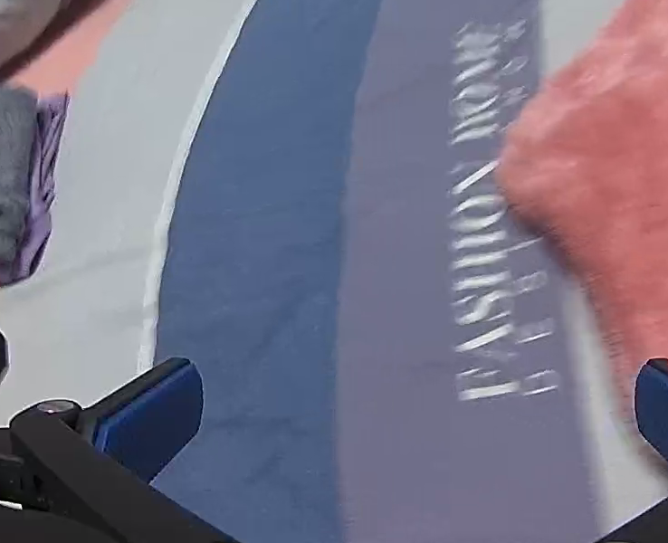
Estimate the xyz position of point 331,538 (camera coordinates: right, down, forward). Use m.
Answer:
(-0.005, 0.161, 0.385)

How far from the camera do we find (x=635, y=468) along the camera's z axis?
0.341m

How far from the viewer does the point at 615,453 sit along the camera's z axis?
348mm

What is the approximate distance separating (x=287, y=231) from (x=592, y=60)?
256 millimetres

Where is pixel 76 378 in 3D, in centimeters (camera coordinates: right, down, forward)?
(-19.9, 8.4, 48.9)

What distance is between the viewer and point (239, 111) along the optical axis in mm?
557

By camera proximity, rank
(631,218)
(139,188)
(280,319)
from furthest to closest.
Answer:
1. (139,188)
2. (280,319)
3. (631,218)

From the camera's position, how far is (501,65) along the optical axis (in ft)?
1.628

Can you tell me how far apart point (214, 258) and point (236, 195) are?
0.179 feet

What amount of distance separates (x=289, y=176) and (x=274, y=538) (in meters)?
0.263

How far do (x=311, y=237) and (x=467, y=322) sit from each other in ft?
0.429

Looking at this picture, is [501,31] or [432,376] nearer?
[432,376]

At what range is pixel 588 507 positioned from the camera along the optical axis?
34.2cm

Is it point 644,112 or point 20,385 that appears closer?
point 644,112

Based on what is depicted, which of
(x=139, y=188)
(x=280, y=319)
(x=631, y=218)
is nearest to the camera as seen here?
(x=631, y=218)

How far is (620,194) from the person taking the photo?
35.9 cm

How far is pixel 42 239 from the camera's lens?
21.98 inches

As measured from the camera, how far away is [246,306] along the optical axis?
47.2 centimetres

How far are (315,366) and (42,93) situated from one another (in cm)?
45.7

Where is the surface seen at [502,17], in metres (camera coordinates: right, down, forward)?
(0.138, -0.211, 0.520)

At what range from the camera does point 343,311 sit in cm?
44.7

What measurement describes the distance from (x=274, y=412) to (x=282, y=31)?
0.350 metres

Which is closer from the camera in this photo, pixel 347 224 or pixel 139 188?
pixel 347 224
